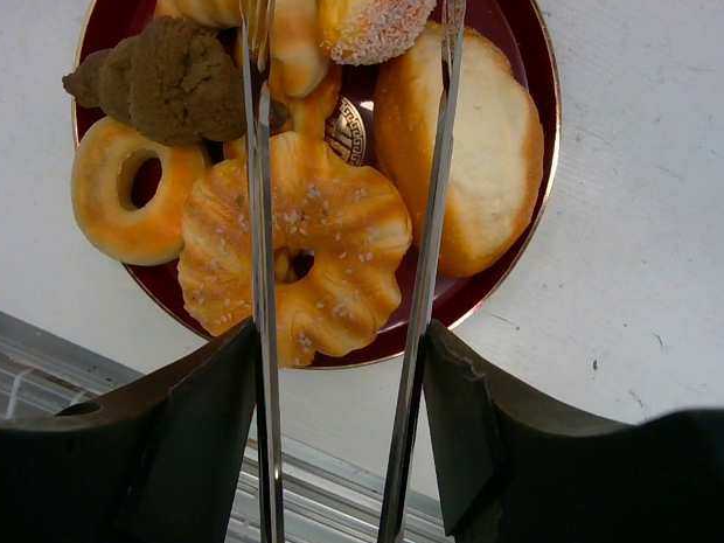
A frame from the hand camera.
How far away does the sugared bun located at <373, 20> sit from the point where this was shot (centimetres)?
approximately 20.7cm
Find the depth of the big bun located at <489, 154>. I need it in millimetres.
approximately 239mm
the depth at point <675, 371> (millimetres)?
approximately 319mm
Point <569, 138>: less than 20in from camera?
yes
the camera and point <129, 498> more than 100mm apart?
no
